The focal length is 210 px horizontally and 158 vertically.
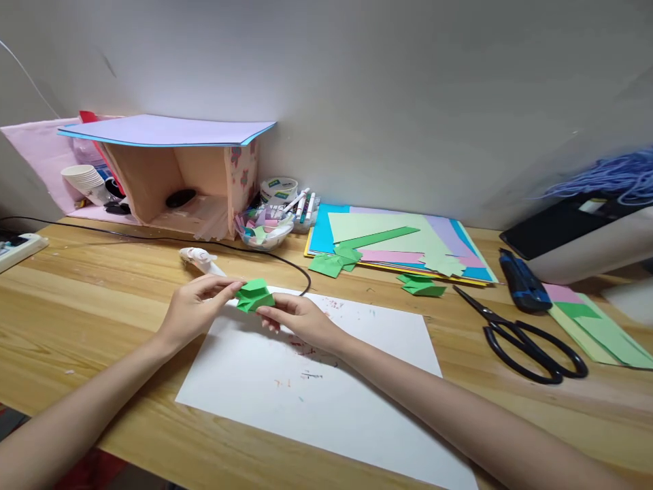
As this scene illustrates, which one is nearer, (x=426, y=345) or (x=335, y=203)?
(x=426, y=345)

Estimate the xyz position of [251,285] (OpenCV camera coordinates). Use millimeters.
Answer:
(-97, 73, 274)

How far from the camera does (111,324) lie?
23.8 cm

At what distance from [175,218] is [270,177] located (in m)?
0.264

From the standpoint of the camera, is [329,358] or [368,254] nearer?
[329,358]

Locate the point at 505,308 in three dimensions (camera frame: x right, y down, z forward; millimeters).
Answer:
(257, 129, 450)

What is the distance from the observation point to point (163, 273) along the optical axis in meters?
0.319

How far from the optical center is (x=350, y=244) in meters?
0.462

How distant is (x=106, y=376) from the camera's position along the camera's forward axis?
162 millimetres

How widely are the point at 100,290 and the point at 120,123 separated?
0.384 metres

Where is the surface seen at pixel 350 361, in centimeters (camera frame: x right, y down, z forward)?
(2.4, 18.0, 28.0)

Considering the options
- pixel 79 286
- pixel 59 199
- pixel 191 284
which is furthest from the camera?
pixel 59 199

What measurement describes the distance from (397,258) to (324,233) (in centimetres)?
14.1

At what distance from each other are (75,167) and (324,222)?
60.1 cm

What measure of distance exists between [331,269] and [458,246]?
0.874ft

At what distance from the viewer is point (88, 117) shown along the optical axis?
0.309 metres

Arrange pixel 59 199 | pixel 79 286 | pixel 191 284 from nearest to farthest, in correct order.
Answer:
pixel 191 284
pixel 79 286
pixel 59 199

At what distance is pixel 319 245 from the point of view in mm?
445

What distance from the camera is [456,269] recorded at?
470 mm

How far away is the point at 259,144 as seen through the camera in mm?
417

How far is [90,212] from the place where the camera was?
1.232 ft

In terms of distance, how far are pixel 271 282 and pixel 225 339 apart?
135 mm

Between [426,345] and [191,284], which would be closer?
[191,284]
